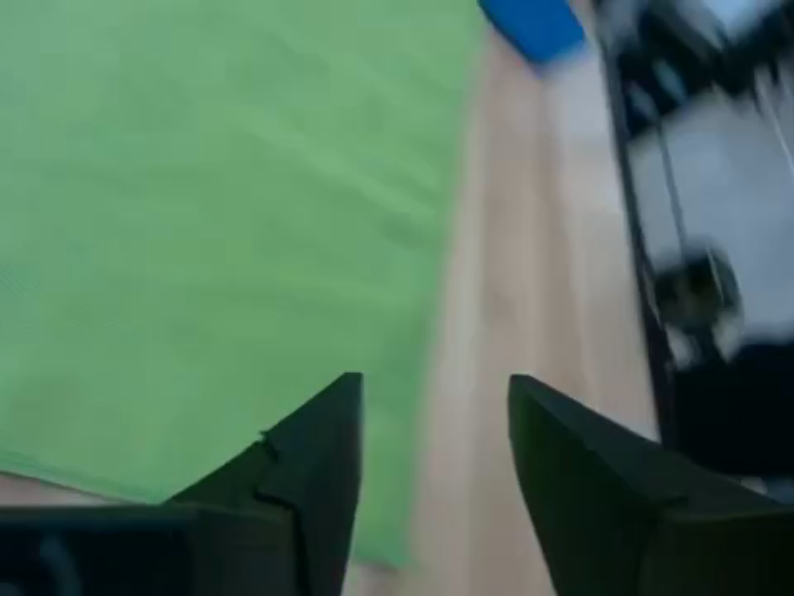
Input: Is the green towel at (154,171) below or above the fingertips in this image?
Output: above
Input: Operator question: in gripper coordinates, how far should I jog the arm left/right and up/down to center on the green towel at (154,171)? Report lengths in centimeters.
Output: 10 centimeters left / 3 centimeters up
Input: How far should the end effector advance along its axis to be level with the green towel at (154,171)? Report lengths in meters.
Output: 0.12 meters
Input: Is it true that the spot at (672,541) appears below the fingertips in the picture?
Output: yes
